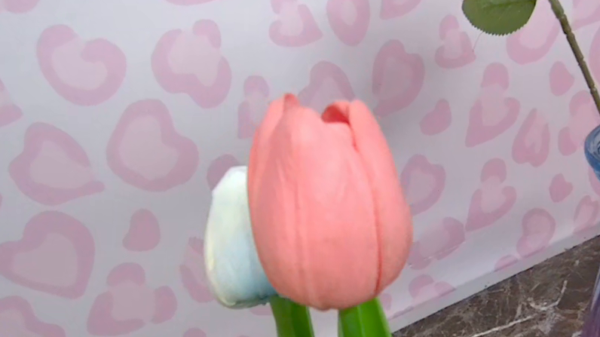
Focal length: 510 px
- How wide is the pink tulip at x=326, y=193 from the gripper's point of view?
- approximately 31 millimeters
